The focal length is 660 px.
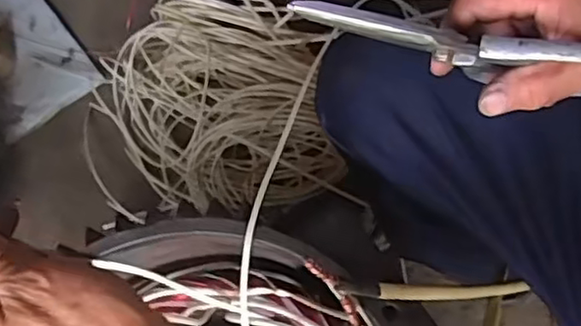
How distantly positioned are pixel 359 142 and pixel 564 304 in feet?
0.631

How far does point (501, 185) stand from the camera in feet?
1.572

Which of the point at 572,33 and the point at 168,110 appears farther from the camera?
the point at 168,110

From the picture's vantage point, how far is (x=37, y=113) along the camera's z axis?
1053 millimetres

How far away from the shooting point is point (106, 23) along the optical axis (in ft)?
3.579

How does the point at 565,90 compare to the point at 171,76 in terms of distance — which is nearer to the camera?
the point at 565,90

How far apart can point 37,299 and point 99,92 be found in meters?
0.757

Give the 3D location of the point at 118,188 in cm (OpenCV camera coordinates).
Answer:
(-24.7, 3.6, 98.0)

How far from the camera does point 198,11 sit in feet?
2.683

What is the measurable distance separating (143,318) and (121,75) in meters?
0.683

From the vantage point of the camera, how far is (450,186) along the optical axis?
0.484m

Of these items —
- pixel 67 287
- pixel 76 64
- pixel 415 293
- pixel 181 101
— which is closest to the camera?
pixel 67 287

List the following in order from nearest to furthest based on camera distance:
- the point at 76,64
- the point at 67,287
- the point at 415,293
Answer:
the point at 67,287, the point at 415,293, the point at 76,64

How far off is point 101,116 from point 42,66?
5.30 inches

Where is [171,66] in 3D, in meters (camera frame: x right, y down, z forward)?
(-0.166, -0.135, 0.939)

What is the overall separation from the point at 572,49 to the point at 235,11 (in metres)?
0.540

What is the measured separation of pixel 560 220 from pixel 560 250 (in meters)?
0.022

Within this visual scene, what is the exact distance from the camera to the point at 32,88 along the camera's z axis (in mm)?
1068

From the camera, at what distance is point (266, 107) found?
85.3cm

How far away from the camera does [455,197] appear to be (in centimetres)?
48.7

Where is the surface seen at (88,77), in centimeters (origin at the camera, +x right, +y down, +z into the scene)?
(-30.9, -13.2, 104.0)

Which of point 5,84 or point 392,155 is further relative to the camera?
point 5,84

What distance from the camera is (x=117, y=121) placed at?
1.031m
